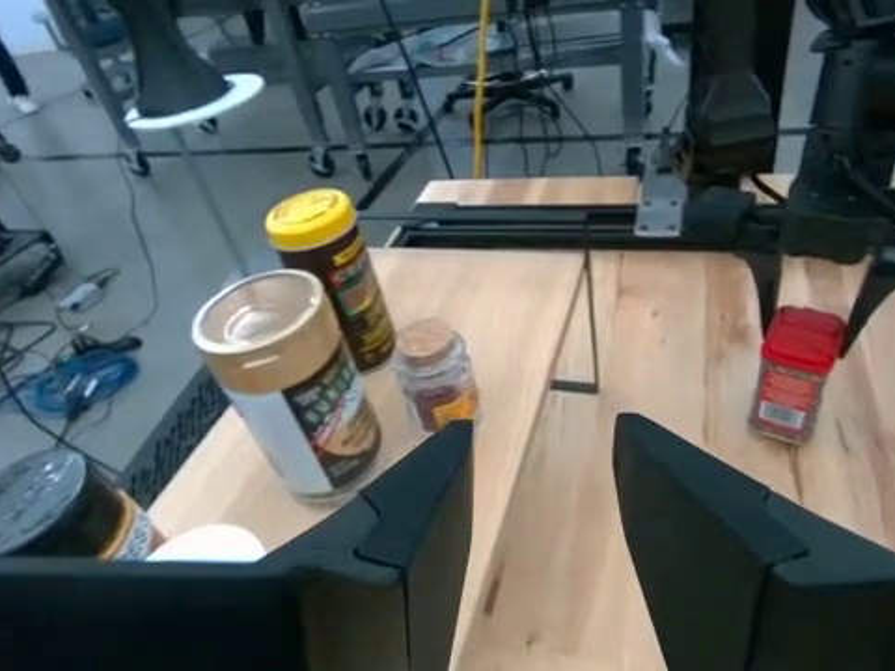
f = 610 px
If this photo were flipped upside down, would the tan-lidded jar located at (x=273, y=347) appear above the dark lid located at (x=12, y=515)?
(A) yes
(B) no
B
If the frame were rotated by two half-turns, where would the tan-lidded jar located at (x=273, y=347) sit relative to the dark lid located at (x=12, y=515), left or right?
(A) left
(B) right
B
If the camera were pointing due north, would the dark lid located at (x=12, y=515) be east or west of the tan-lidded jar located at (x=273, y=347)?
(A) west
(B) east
A
